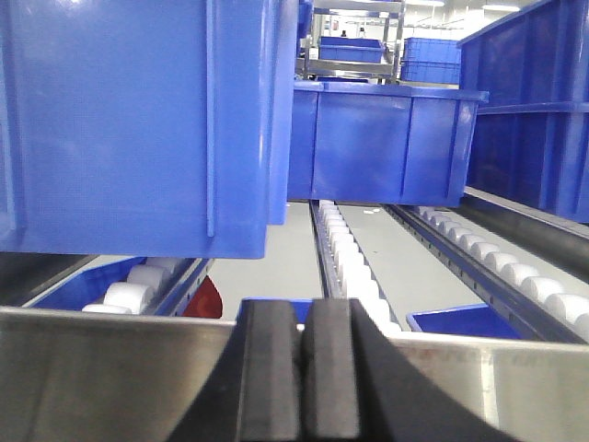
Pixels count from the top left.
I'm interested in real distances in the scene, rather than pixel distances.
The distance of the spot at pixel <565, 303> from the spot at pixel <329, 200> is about 38 centimeters.
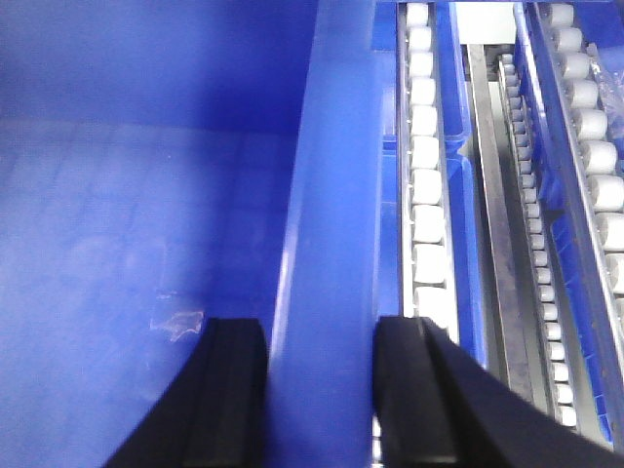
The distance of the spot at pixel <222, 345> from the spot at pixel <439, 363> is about 4 centimeters.
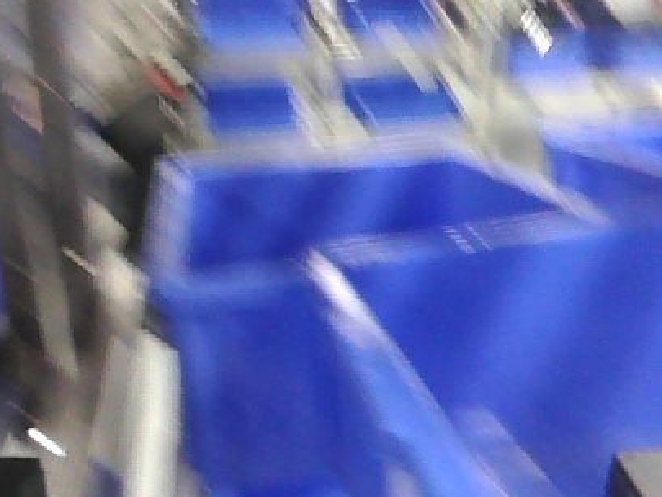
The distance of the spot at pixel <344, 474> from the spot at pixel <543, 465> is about 14 centimeters.
